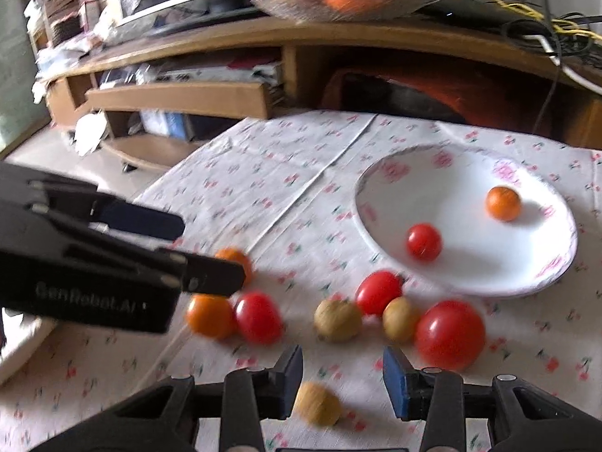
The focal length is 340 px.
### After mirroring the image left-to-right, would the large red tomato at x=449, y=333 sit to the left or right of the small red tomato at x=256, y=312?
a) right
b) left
b

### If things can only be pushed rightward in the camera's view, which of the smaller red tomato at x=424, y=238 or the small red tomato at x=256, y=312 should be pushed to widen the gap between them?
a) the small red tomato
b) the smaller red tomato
b

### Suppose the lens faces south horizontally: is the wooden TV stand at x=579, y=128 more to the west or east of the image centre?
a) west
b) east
a

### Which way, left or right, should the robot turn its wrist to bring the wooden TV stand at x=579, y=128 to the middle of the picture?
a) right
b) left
a

